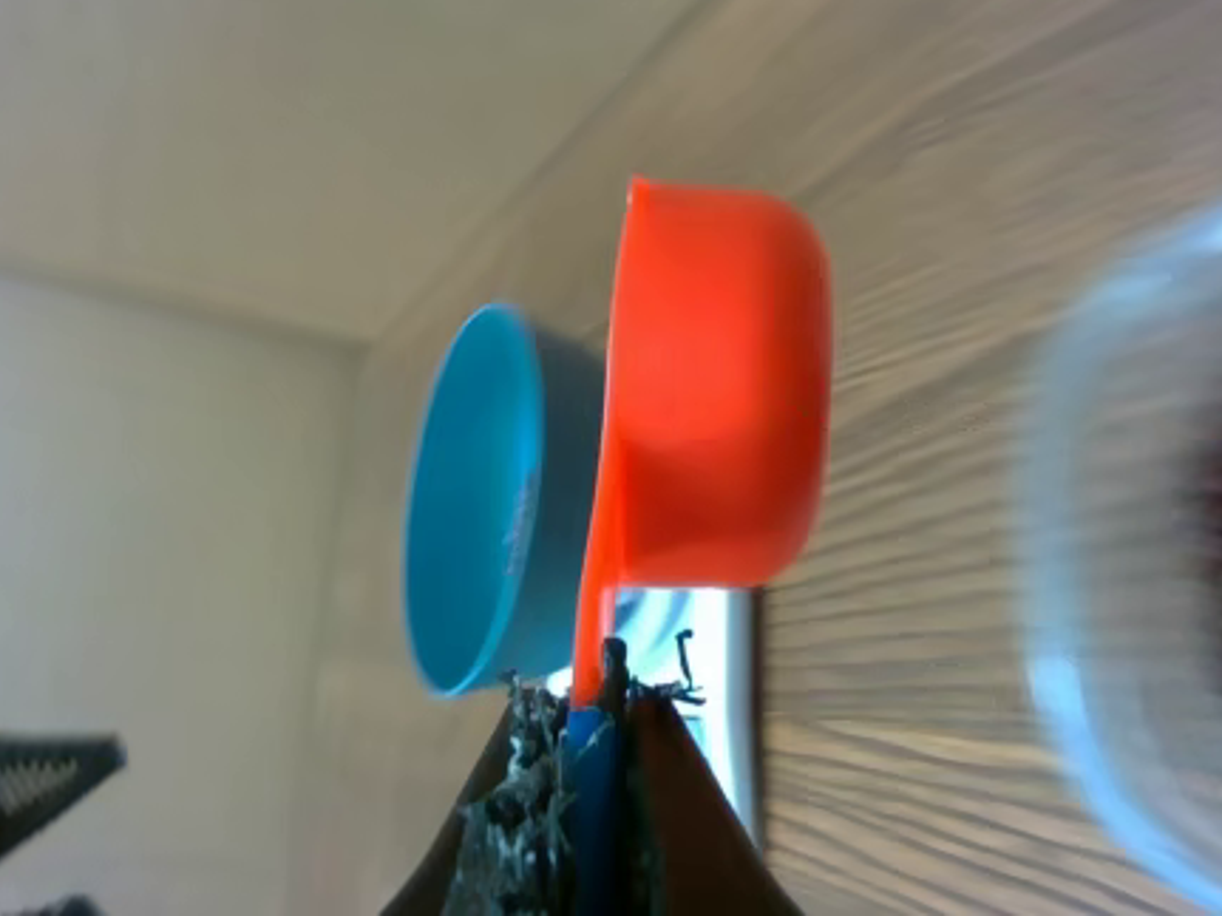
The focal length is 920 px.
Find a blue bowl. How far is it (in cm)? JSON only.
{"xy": [508, 438], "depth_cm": 47.1}
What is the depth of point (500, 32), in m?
0.559
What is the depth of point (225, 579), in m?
1.068
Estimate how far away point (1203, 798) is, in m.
0.155
